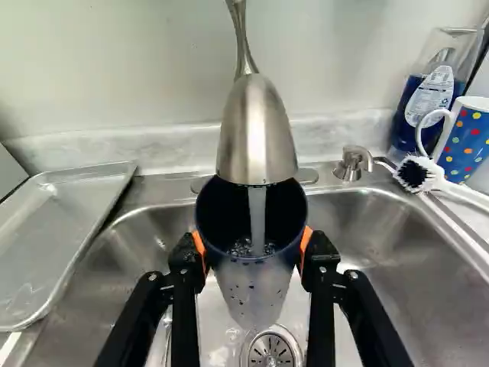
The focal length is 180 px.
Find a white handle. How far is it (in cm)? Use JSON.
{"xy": [418, 131], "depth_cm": 33.3}
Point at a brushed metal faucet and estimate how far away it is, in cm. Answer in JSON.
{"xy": [255, 141], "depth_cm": 10.4}
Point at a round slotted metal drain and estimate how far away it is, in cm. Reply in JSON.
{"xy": [272, 351], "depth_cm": 34.4}
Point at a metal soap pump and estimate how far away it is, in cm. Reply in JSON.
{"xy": [352, 164], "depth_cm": 35.8}
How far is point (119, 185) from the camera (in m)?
0.385
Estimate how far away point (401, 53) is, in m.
0.350
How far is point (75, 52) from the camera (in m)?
0.306
